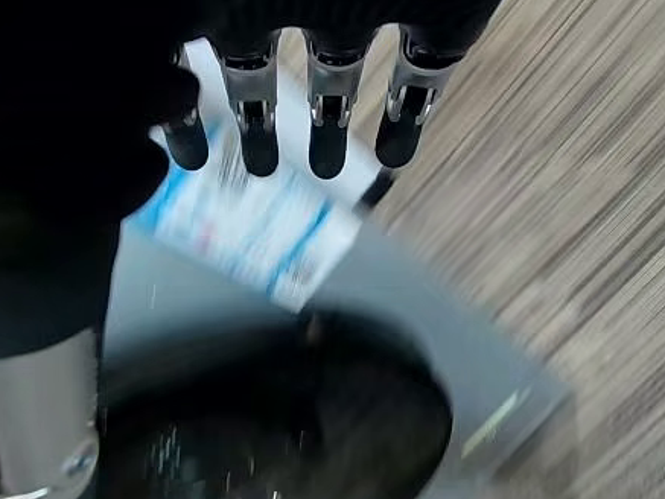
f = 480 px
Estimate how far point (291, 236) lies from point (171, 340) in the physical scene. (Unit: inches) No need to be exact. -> 4 in
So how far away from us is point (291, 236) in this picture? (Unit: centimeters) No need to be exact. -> 29 cm
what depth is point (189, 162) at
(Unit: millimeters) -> 184 mm
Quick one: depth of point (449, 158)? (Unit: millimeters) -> 730 mm
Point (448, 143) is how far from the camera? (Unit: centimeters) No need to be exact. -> 73 cm
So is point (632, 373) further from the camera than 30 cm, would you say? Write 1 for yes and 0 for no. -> 1
